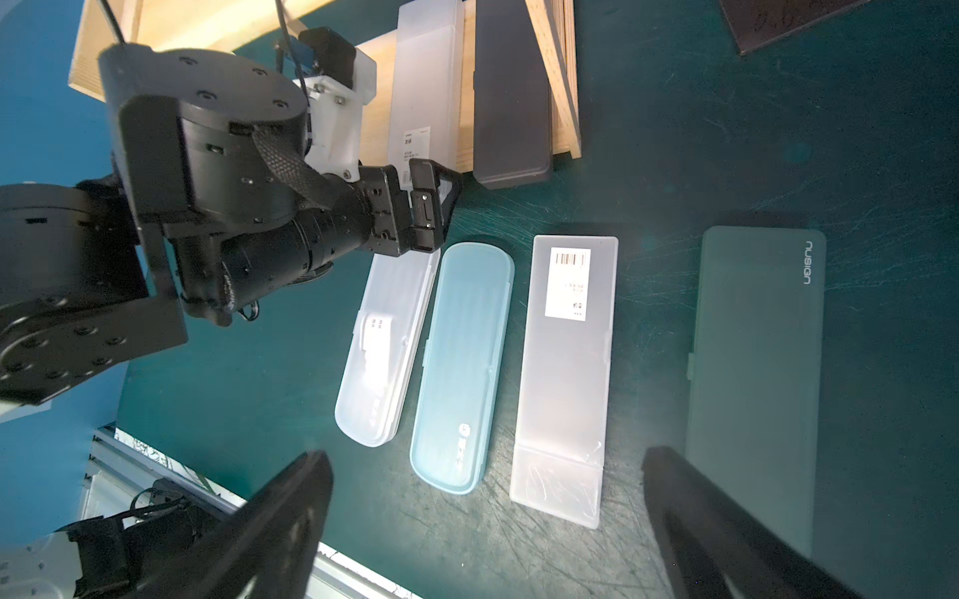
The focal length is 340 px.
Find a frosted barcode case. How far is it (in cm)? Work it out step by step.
Position in the image: (564, 377)
Edge pixels: (521, 375), (608, 383)
Apparent size = √((608 - 521)² + (383 - 375)²) = 87 px
True size ≈ 7.0 cm
Distance = focal length · true size / apparent size = 340 · 7.0 / 87 = 27.4 cm
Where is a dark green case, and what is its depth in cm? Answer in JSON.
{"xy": [757, 348], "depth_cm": 23.3}
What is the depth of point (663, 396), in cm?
26.7
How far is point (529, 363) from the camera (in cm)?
29.0
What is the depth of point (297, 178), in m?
0.162
